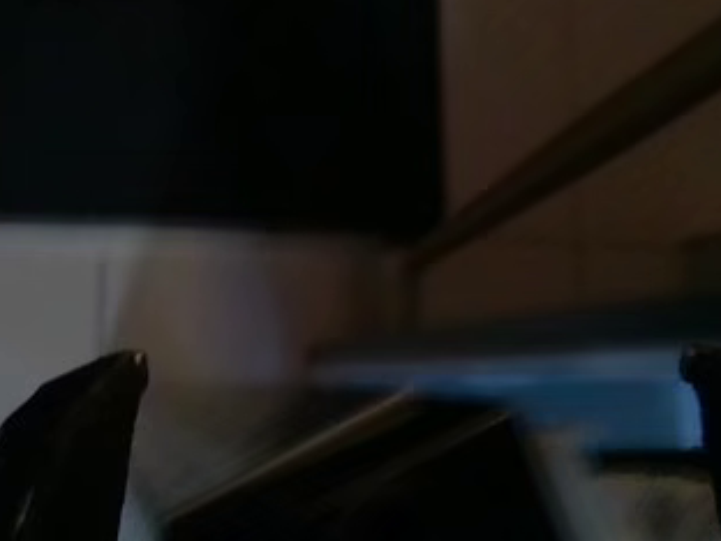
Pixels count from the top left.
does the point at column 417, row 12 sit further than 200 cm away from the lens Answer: No.
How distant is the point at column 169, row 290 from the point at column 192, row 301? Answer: 2.4 cm.
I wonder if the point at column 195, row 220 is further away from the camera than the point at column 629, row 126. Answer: Yes.
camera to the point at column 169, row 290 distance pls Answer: 85.7 cm.
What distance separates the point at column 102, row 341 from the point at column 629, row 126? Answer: 48.8 cm.
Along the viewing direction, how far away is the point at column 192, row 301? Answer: 86.1 cm.
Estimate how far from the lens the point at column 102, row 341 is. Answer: 83.4 cm.
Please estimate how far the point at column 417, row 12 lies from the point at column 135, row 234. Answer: 35.0 cm.
